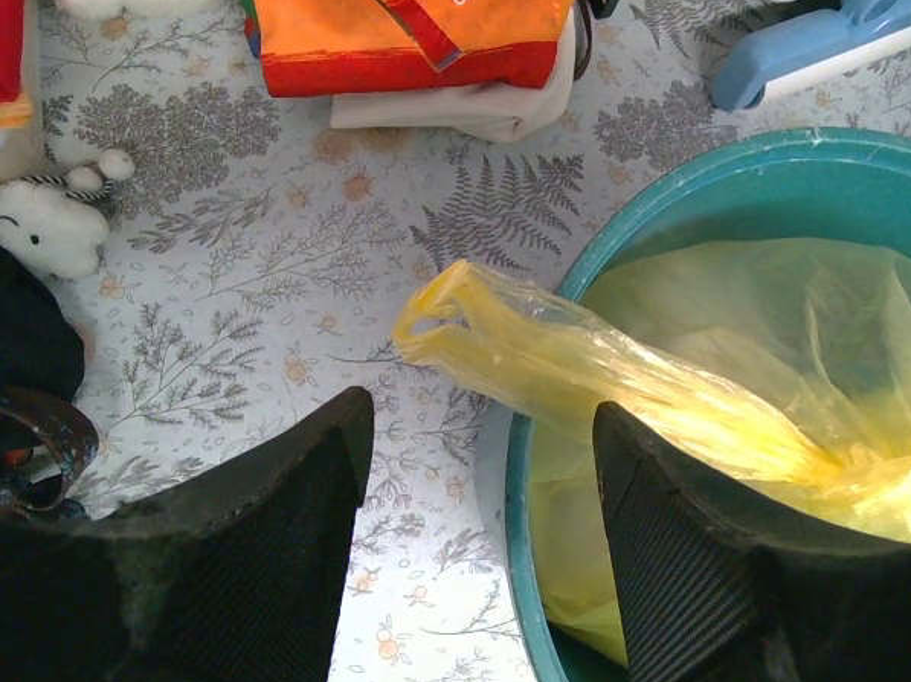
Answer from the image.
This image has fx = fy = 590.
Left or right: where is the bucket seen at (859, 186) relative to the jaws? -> right
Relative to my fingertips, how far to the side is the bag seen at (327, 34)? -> 12 cm left
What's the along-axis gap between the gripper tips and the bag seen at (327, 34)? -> approx. 34 cm
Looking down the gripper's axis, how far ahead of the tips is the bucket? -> approx. 11 cm
